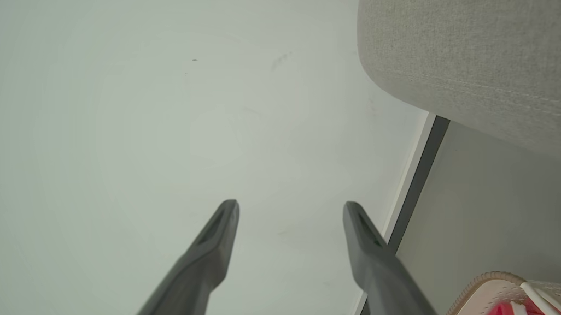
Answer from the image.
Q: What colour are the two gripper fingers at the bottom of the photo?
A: Dark grey
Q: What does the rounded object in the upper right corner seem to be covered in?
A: Woven fabric
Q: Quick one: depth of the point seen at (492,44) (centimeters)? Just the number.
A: 17.1
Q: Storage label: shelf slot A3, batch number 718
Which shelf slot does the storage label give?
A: A3
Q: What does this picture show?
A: Two dark gripper fingers reach over a plain, pale surface, with a rounded beige fabric-like object at the upper right and part of a container holding something red at the lower right.
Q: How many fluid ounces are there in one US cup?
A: There are 8 US fluid ounces in one US cup.
